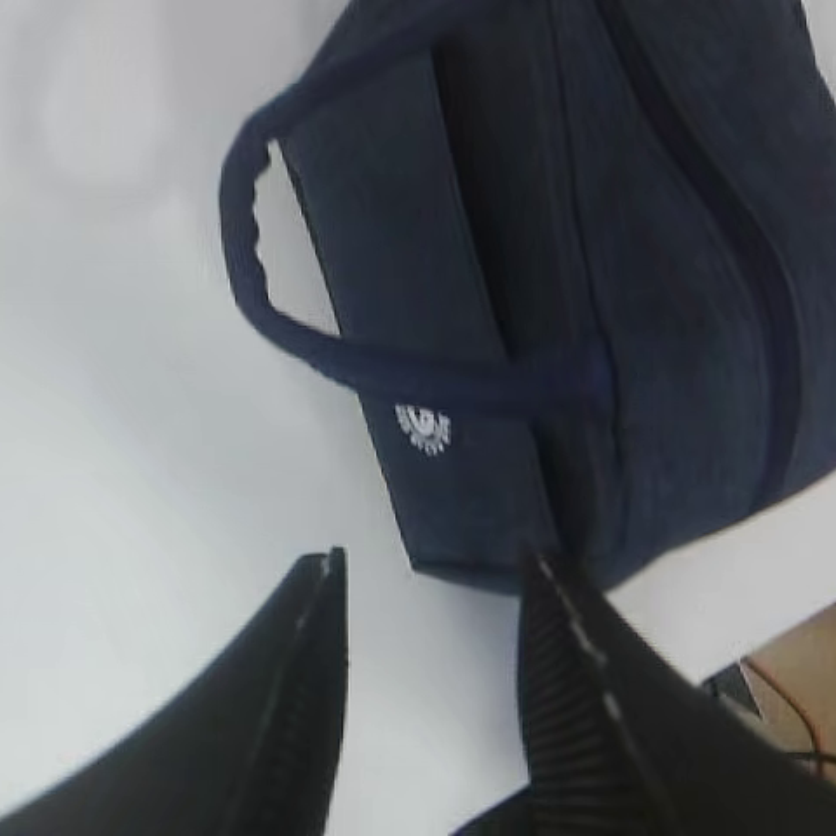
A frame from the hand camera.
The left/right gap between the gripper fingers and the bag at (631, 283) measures 56 millimeters right.
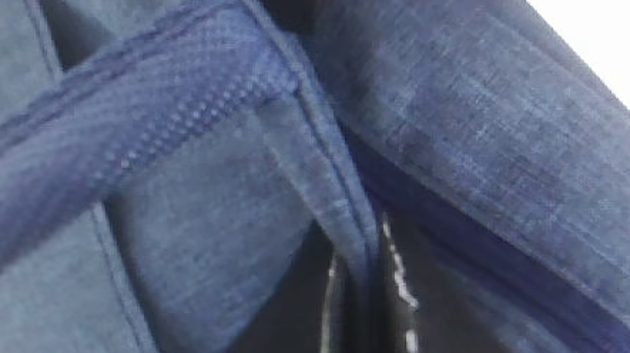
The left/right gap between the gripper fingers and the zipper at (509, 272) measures 24 millimeters right.
